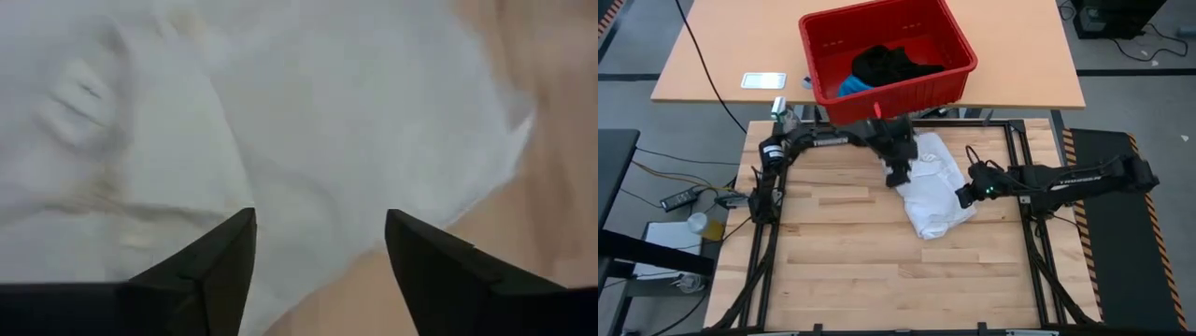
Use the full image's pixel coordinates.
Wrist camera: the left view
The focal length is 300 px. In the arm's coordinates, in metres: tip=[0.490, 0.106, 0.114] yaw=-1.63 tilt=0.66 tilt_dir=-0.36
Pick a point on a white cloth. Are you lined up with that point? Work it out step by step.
White cloth: at (279, 111)
Spot straight below the gripper: (281, 240)
Error right in the picture ≈ -0.003 m
Error up in the picture ≈ 0.097 m
Picture right, in the arm's axes = (cos(yaw), sin(yaw)) = (cos(-1.63), sin(-1.63)) = (-0.059, -0.998)
Picture up, in the arm's axes = (-sin(yaw), cos(yaw)) = (0.998, -0.059)
Move = error right × picture right + error up × picture up = -0.003 × (-0.059, -0.998) + 0.097 × (0.998, -0.059) = (0.097, -0.003) m
Target = tip + move = (0.490, 0.106) + (0.097, -0.003) = (0.587, 0.103) m
Distance to move = √(0.097² + (-0.003)²) = 0.097 m
Lined up (within 0.02 m)? 0.097 ≥ 0.02, so no
